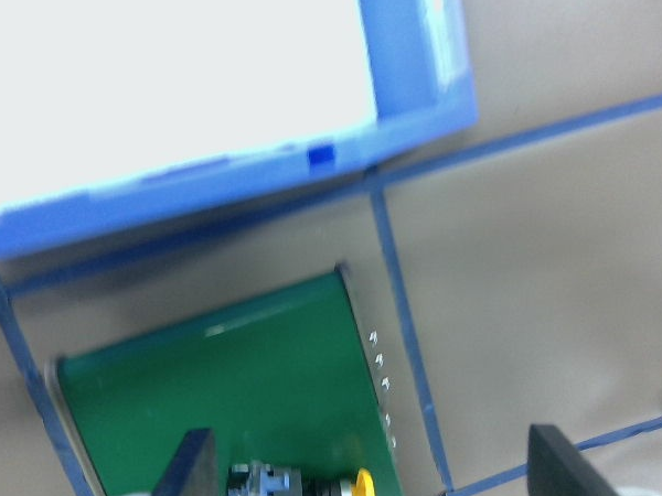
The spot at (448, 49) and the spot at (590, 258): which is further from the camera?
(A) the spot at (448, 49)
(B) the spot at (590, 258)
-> B
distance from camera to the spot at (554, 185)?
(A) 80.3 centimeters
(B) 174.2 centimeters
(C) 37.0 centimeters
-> C
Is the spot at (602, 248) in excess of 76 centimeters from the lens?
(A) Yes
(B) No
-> B
